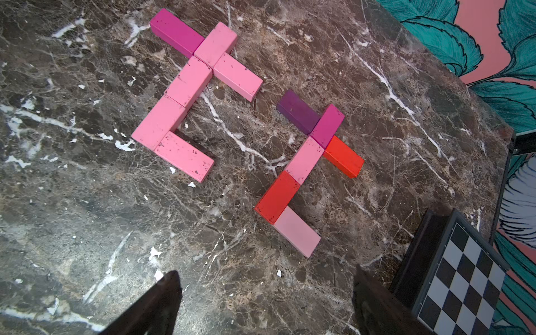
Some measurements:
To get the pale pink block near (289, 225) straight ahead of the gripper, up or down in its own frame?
down
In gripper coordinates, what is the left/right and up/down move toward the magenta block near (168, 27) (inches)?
left: 4.9 inches, up: 5.3 inches
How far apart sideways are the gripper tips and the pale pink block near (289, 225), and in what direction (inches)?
right: 1.1 inches
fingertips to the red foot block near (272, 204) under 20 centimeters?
yes
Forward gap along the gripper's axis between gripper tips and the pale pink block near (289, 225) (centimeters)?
approx. 12.2 centimeters
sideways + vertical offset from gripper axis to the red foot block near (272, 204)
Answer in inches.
right: 0.3 inches, down: 2.0 inches
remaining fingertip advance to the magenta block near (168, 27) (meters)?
approx. 0.223 meters
